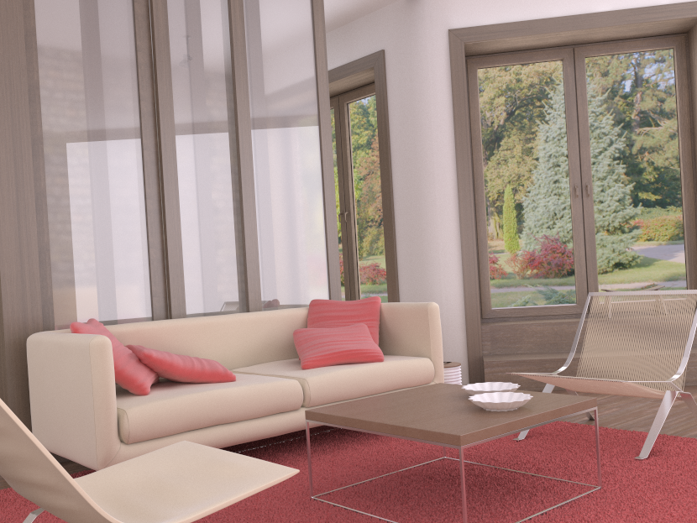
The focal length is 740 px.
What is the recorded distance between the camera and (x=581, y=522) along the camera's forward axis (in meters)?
2.65

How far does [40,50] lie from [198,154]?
3.55 feet

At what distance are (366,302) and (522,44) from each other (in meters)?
2.82

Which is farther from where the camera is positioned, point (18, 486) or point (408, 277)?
point (408, 277)

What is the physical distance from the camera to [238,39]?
4921mm

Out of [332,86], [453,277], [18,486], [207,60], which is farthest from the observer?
[332,86]

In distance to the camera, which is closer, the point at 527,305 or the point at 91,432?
the point at 91,432

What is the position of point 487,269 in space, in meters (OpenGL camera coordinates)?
(1.18, -0.07, -6.37)

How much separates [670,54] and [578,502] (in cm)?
458

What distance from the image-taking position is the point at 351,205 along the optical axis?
24.2ft

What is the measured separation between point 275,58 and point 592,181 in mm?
2877

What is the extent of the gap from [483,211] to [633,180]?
124 cm

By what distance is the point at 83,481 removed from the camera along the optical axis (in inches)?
93.9

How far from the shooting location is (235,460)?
7.69ft

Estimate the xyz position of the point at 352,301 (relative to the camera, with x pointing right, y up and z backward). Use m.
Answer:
(0.02, -0.26, -4.84)

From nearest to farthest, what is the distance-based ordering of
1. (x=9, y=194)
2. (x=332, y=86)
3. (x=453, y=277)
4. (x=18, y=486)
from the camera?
(x=18, y=486)
(x=9, y=194)
(x=453, y=277)
(x=332, y=86)

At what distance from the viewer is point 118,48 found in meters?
4.48

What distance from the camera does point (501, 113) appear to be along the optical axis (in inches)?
251

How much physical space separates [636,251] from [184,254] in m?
3.76

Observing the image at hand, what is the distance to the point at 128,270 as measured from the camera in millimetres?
4432

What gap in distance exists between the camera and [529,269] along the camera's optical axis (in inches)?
250

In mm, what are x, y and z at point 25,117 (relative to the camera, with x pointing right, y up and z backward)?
(-1728, 773, -3974)

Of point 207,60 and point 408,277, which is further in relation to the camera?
point 408,277
